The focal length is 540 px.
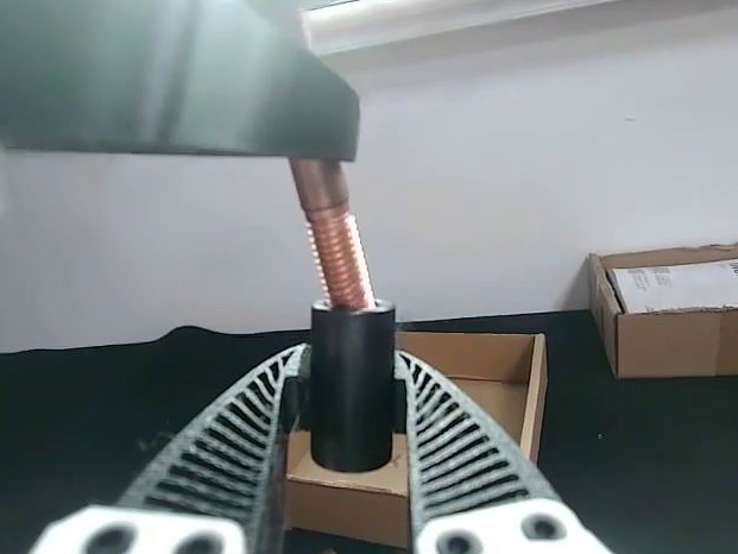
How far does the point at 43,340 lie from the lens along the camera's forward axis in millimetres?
623

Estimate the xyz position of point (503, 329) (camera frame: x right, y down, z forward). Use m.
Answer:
(0.117, 0.046, 0.472)

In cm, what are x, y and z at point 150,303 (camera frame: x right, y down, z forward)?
(-23.2, 2.8, 57.3)

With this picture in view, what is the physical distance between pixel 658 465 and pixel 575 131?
253 millimetres

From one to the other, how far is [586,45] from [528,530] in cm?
40.7

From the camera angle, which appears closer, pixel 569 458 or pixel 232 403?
pixel 232 403

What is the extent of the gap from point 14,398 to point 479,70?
54.5 centimetres

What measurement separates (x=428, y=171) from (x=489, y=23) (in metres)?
0.123

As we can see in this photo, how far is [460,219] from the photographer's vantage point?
47.2cm

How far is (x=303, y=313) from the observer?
0.541 meters

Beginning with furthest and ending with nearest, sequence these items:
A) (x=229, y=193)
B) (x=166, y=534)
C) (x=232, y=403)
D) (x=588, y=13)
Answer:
(x=229, y=193)
(x=588, y=13)
(x=232, y=403)
(x=166, y=534)

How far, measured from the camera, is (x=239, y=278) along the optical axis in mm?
540

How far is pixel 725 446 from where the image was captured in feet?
0.995

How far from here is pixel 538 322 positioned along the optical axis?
47.1 cm

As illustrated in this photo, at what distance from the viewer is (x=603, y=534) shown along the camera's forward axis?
0.880ft

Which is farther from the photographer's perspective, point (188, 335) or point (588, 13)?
point (188, 335)

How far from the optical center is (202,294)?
556 mm

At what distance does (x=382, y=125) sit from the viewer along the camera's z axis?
0.452m

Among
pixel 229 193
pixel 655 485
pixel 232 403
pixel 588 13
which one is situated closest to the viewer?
pixel 232 403

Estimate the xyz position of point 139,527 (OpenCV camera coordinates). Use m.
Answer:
(-0.032, 0.035, 0.076)

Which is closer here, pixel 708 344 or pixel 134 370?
pixel 708 344

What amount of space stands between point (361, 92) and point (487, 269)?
0.188 m

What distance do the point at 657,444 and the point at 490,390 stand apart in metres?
0.109
